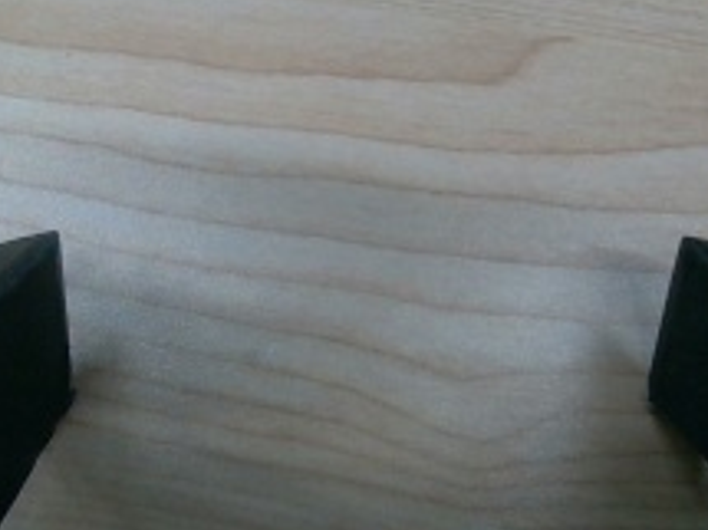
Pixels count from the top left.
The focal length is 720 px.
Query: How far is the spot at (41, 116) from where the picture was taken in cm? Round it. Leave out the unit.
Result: 12
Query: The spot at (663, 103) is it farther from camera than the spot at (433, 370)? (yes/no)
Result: yes
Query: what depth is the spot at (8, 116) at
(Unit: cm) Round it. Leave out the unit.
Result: 12
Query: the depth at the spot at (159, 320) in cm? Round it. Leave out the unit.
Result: 10
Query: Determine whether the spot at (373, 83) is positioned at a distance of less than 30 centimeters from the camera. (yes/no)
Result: yes
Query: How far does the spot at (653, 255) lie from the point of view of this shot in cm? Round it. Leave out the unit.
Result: 11
